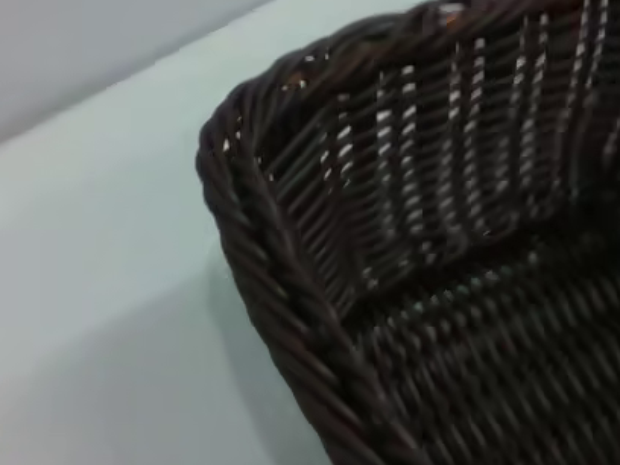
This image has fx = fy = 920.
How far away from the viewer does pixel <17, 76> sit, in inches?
Around 17 in
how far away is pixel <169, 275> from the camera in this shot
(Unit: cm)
Around 40 cm
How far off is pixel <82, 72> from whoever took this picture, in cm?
Around 45 cm
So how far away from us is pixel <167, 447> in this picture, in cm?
Around 35 cm
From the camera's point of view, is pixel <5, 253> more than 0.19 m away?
Yes
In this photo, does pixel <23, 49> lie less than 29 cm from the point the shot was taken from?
No
